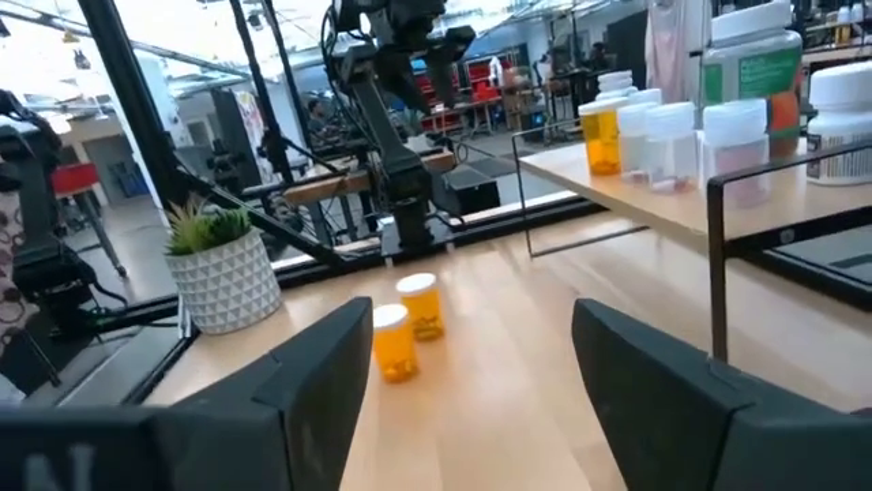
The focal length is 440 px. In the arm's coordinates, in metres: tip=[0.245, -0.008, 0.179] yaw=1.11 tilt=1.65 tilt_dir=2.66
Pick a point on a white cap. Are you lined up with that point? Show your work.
White cap: at (839, 82)
Where the gripper would land if lowered vertically: below the image
Error right in the image ≈ 0.245 m
Error up in the image ≈ 0.185 m
Image right, in the arm's axes = (cos(yaw), sin(yaw)) = (cos(1.11), sin(1.11)) = (0.445, 0.896)
Image up, in the arm's axes = (-sin(yaw), cos(yaw)) = (-0.896, 0.445)
Move = error right * image right + error up * image up = 0.245 * (0.445, 0.896) + 0.185 * (-0.896, 0.445) = (-0.057, 0.302) m
Goal = tip + move = (0.245, -0.008) + (-0.057, 0.302) = (0.188, 0.294) m
Length of the move = sqrt((-0.057)^2 + 0.302^2) = 0.307 m
Lined up (within 0.02 m)? 0.307 >= 0.02, so no
